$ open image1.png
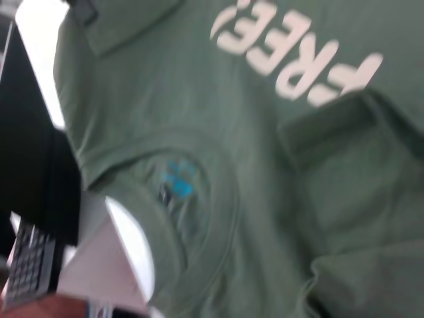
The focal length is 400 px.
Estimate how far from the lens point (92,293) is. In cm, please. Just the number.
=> 74.0
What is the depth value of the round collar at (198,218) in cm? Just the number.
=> 30.3
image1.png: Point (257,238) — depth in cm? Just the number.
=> 26.3
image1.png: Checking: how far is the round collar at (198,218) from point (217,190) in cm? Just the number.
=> 2.6
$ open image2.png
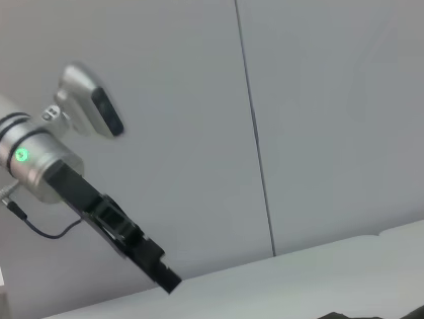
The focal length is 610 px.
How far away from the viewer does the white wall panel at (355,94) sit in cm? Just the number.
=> 96.8
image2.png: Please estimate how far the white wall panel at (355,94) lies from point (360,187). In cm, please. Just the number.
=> 15.1
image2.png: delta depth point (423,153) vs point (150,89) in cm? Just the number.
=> 14.6
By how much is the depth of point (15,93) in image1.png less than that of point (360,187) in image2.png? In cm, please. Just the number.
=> 28.4
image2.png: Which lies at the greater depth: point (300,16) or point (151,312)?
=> point (300,16)
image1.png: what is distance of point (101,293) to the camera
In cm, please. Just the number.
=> 75.2
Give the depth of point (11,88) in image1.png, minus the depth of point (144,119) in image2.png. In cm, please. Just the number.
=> -16.8
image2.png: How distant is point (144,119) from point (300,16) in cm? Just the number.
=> 27.8
